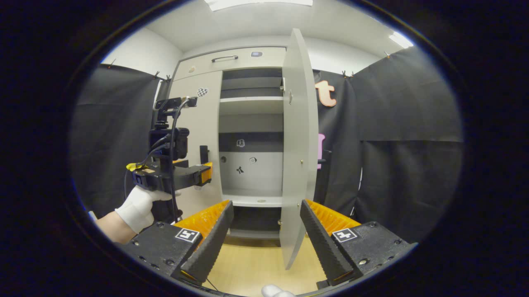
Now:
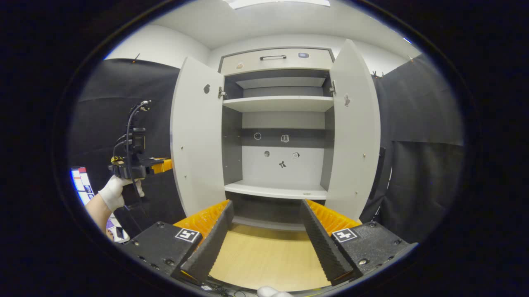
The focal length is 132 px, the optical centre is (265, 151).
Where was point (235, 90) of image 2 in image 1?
hidden
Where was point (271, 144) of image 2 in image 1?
[227, 149]
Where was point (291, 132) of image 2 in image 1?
[248, 136]
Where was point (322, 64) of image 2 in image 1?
[275, 62]
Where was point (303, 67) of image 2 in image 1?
[254, 67]
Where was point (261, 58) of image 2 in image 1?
[213, 60]
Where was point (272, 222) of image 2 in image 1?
[234, 230]
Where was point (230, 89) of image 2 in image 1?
hidden
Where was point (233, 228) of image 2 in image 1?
hidden
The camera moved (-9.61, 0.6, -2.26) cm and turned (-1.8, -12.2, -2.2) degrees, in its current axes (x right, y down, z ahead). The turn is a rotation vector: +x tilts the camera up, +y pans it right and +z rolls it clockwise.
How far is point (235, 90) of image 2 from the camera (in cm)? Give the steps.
Match in image 1: hidden, so can't triangulate
Depth by eye ≈ 64.3 cm
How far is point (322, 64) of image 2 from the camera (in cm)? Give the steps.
Match in image 1: (275, 62)
Lens distortion: too large to triangulate
Depth by eye ≈ 39.8 cm
